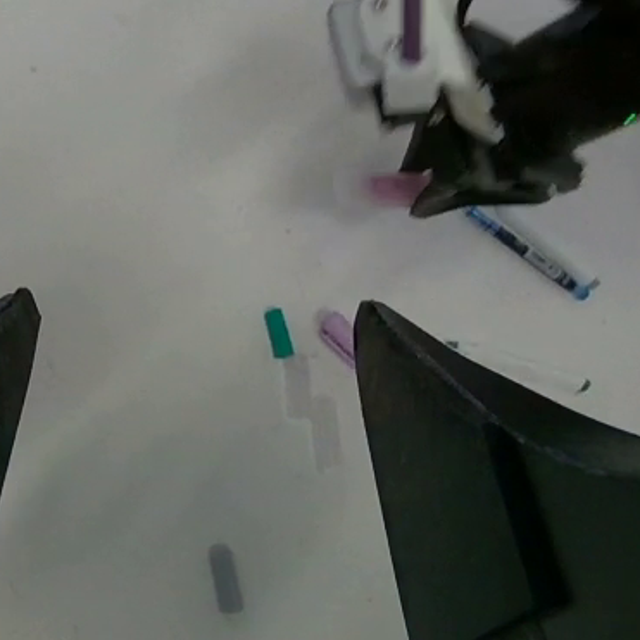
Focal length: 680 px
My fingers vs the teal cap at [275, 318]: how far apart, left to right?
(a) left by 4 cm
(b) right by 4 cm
(b) right by 4 cm
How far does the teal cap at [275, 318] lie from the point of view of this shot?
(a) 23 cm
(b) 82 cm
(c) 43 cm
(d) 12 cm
(c) 43 cm
